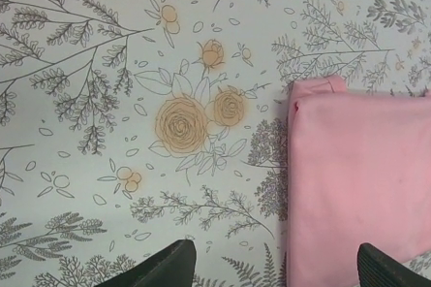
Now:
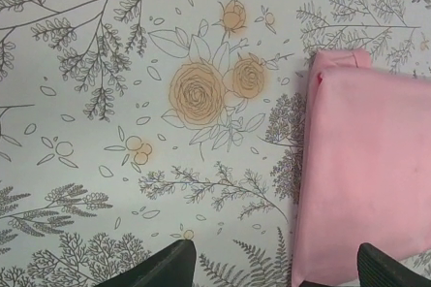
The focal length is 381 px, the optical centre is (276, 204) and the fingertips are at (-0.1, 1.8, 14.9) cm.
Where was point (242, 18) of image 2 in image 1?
[220, 55]
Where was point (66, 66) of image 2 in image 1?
[61, 109]
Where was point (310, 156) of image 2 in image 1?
[292, 176]
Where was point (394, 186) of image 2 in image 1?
[379, 198]
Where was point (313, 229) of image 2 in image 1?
[300, 243]
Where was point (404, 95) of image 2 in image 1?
[382, 112]
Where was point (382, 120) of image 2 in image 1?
[361, 138]
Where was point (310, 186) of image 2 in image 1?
[294, 203]
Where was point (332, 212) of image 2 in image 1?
[318, 226]
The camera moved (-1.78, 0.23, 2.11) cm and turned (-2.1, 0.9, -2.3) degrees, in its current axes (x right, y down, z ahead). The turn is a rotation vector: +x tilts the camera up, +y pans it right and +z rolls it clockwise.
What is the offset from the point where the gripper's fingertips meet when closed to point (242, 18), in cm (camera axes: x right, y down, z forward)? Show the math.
Match in image 1: (220, 55)
Lens distortion: small
Corrected for the turn = (220, 55) rotated by (2.1, -0.9, 2.3) degrees = (219, 36)
Parallax in x = 219 − 242 = -23 px
Pixels from centre = 219 − 276 = -57 px
Depth = (focal length × move right − pixels from centre × move ahead) ÷ parallax = (381 × (-1.78) − (-57) × 2.11) ÷ (-23) = (-678.18 − (-120.27)) ÷ (-23) = -557.91 ÷ (-23) = 24.3 cm
Right of the camera = (x − centre x) × depth ÷ focal length = (242 − 276) × 24.3 ÷ 381 = -2.2 cm
Down from the camera = (y − centre y) × depth ÷ focal length = (18 − 204) × 24.3 ÷ 381 = -11.9 cm
Offset = (right, down, depth) − fingertips = (-2.2, -11.9, 24.3) − (-0.1, 1.8, 14.9) = (-2.1, -13.7, 9.4) cm
Between the fingers? no
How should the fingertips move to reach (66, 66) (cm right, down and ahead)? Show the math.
Match in image 1: (61, 109)
Lens distortion: small
Corrected for the turn = (61, 109) rotated by (2.1, -0.9, 2.3) degrees = (55, 84)
Parallax in y = 84 − 66 = 18 px
Pixels from centre = 84 − 204 = -120 px
Depth = (focal length × move down − pixels from centre × move ahead) ÷ parallax = (381 × 0.23 − (-120) × 2.11) ÷ 18 = (87.63 − (-253.2)) ÷ 18 = 340.83 ÷ 18 = 18.9 cm
Right of the camera = (x − centre x) × depth ÷ focal length = (66 − 276) × 18.9 ÷ 381 = -10.4 cm
Down from the camera = (y − centre y) × depth ÷ focal length = (66 − 204) × 18.9 ÷ 381 = -6.8 cm
Offset = (right, down, depth) − fingertips = (-10.4, -6.8, 18.9) − (-0.1, 1.8, 14.9) = (-10.3, -8.6, 4.0) cm
Between the fingers? no
